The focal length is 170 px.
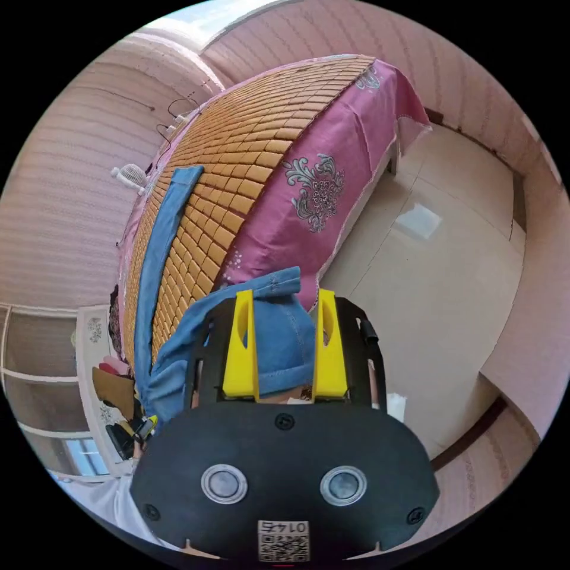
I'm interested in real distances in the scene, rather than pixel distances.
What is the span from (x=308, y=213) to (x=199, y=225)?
0.18 m

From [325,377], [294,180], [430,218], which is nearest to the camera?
[325,377]

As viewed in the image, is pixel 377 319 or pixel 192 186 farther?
pixel 377 319

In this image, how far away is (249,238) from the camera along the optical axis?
210 millimetres

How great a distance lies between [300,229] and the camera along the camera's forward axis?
241 millimetres

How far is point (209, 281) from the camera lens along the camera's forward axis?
0.22 meters

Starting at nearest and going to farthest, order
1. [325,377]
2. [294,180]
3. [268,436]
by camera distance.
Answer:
[268,436]
[325,377]
[294,180]

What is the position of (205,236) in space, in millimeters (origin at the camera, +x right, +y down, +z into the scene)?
(-125, -83, 232)

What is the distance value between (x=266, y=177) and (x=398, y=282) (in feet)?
1.82

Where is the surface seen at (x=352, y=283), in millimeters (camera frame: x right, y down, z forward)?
(247, -26, 603)

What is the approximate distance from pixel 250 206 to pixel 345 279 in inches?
20.07

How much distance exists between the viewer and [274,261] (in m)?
0.24

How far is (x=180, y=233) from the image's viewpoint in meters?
0.29

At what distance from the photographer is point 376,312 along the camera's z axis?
0.55 metres

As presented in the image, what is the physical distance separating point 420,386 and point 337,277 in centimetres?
53.8

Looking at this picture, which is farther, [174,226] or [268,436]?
[174,226]

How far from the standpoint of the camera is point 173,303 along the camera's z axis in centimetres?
28.6

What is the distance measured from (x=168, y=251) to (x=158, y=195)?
411 millimetres

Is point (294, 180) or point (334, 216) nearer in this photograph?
point (294, 180)

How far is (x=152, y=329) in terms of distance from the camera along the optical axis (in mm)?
358

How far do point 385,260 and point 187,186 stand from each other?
647 mm

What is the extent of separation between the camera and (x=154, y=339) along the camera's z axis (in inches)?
13.87

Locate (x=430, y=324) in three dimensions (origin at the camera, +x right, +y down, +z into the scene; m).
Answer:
(0.504, 0.119, 0.449)
